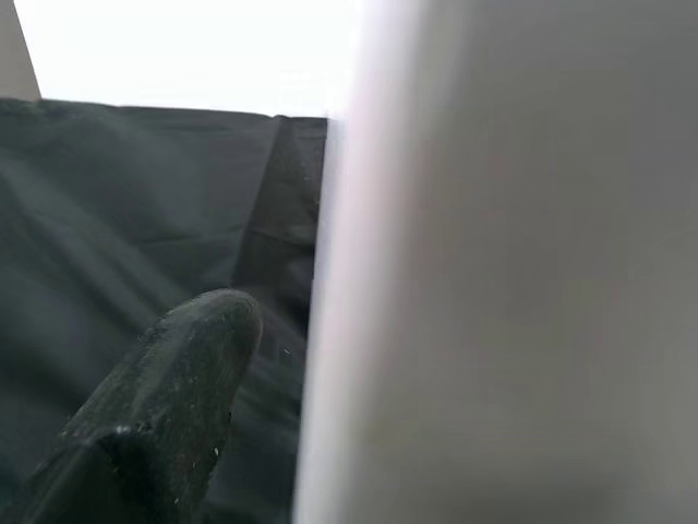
depth from camera for the spot at 173,461
Answer in cm. Format: JSON

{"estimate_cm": 6.2}

What's the distance to the spot at 209,376 from the camera position? Answer in cm. Format: JSON

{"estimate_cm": 7.3}

In this picture, how far from the camera is the spot at 528,111? Answer in cm. Format: JSON

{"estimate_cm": 6.2}

What's the z-distance of the spot at 424,242 from the camera? Answer in cm. Format: JSON

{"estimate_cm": 6.9}

I'm checking: the spot at 494,90 further than 11 cm from the camera? Format: JSON

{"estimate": false}

